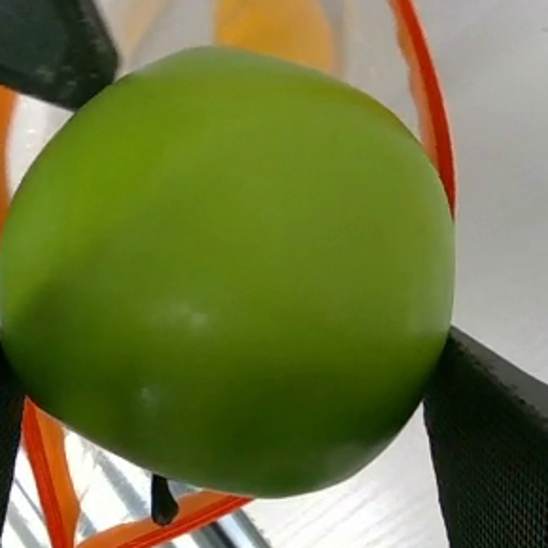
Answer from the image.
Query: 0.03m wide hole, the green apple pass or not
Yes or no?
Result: No
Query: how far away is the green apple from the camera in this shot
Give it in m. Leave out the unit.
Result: 0.109
